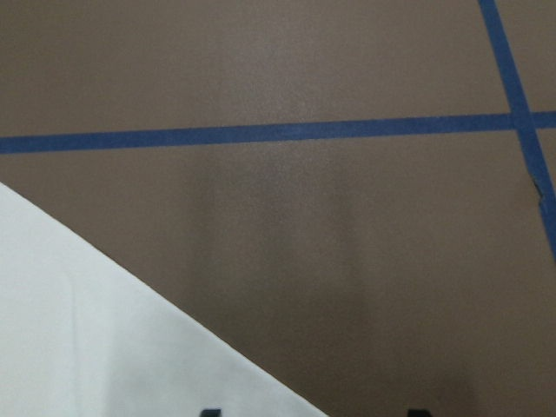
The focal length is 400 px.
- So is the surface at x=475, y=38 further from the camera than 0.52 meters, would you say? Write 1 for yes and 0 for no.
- 0
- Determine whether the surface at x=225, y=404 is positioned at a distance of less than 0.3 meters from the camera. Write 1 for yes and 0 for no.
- 1
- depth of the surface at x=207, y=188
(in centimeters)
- The surface at x=207, y=188 lies at roughly 19.6 centimeters from the camera.
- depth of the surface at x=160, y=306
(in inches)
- The surface at x=160, y=306 sits 6.8 inches from the camera.
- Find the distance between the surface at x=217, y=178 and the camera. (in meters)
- The distance from the camera to the surface at x=217, y=178 is 0.198 meters.
